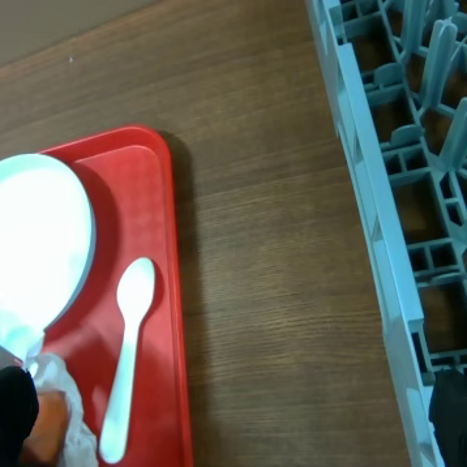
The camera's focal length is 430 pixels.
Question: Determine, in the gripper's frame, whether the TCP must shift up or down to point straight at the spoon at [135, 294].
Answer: down

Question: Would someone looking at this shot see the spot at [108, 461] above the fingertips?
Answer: no

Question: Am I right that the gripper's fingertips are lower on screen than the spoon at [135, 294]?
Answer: yes

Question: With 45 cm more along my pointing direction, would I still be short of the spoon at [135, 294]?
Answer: no

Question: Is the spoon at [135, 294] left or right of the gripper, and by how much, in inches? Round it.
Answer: left: 3 in

